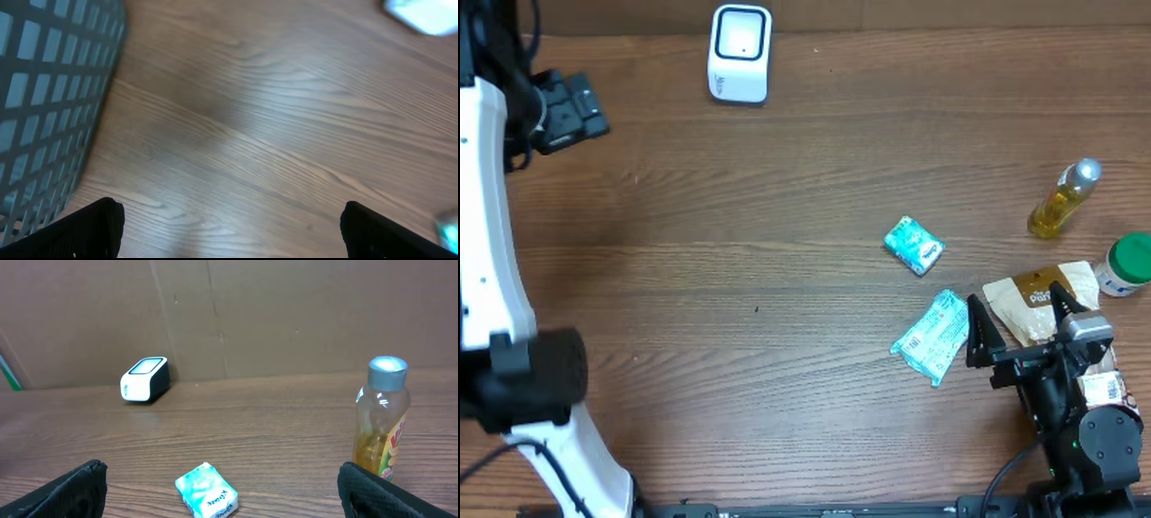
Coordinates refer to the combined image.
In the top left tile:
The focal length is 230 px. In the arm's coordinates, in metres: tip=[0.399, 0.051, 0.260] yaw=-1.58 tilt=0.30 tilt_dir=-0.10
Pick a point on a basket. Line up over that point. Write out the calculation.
Basket: at (43, 93)
Going straight down, the gripper lands at: (225, 125)
Error right in the picture: about -0.151 m
Error up in the picture: about 0.047 m
Picture right, in the arm's axes = (cos(yaw), sin(yaw)) = (cos(-1.58), sin(-1.58)) = (-0.009, -1.000)
Picture up, in the arm's axes = (-sin(yaw), cos(yaw)) = (1.000, -0.009)
Move = error right * picture right + error up * picture up = -0.151 * (-0.009, -1.000) + 0.047 * (1.000, -0.009) = (0.048, 0.151) m
Target = tip + move = (0.399, 0.051) + (0.048, 0.151) = (0.447, 0.202) m
Distance to move = sqrt(0.048^2 + 0.151^2) = 0.158 m
Lined up to begin with (within 0.02 m)? 0.158 >= 0.02, so no
